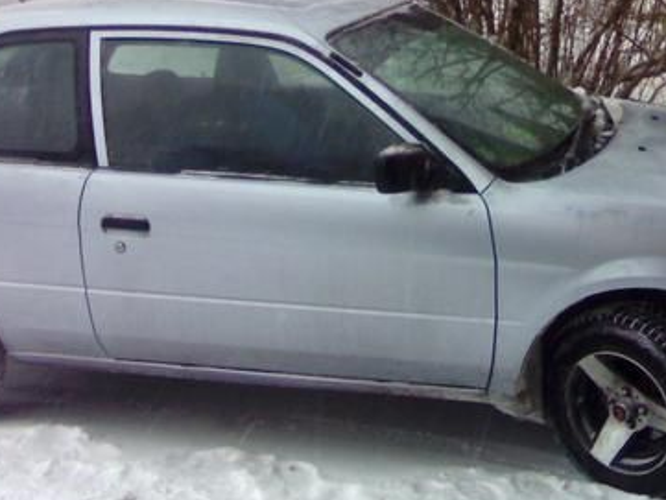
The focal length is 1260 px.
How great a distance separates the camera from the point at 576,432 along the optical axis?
4155mm

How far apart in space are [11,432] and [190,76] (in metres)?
1.53

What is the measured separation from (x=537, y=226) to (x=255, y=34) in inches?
47.8

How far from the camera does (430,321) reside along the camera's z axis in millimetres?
4158

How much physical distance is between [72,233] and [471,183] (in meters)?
1.44

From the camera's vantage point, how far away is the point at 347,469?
440cm

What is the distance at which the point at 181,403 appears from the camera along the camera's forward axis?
507cm

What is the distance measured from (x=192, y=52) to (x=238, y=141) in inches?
15.4

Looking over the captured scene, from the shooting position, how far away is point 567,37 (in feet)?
24.0

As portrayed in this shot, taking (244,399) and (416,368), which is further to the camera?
(244,399)

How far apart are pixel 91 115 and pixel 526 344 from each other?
1743 mm

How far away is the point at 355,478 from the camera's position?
14.2ft

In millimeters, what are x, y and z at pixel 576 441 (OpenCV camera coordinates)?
(804, 633, 4155)

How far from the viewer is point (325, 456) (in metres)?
4.51

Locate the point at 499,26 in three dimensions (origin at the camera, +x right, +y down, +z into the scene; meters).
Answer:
(0.95, -1.28, 7.25)

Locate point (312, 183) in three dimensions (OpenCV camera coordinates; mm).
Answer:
(-68, -222, 4237)

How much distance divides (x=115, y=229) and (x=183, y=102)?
0.51 meters

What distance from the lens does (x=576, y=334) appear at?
4059 mm

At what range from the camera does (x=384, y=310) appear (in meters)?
4.19
